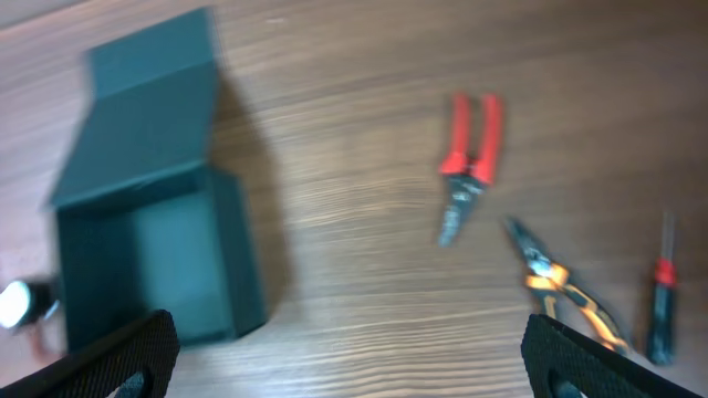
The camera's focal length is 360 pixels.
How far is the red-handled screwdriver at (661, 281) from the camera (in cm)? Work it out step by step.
Actual size ≈ 14.3 cm
Opposite edges: (659, 364), (664, 214)
Size in the image = sqrt((664 - 659)^2 + (364 - 214)^2) = 150 px
Depth = focal length * actual size / size in the image = 360 * 14.3 / 150 = 34.3 cm
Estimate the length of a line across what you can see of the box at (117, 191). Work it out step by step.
Actual size ≈ 19.4 cm
Opposite edges: (52, 203), (224, 172)
Size in the image = sqrt((224 - 52)^2 + (203 - 172)^2) = 175 px
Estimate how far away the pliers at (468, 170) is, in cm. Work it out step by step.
Actual size ≈ 5.7 cm
Opposite edges: (440, 165), (494, 175)
Size in the image = sqrt((494 - 440)^2 + (175 - 165)^2) = 55 px
Depth = focal length * actual size / size in the image = 360 * 5.7 / 55 = 37.3 cm
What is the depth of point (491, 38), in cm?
40.5
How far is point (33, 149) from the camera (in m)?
0.506
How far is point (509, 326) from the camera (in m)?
0.370
